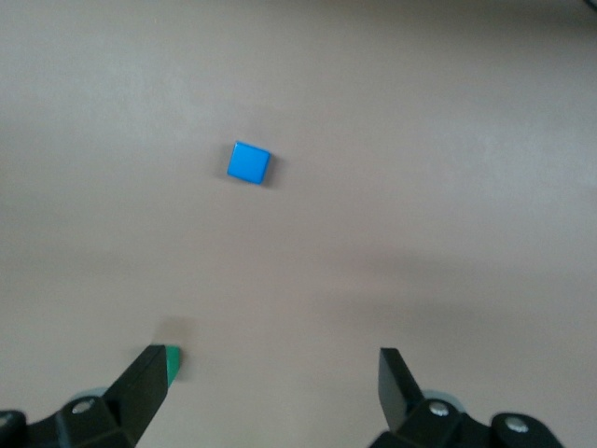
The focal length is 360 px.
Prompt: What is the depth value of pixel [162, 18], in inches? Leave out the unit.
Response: 20.5

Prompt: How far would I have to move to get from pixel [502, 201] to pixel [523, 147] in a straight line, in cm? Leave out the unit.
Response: 8.8

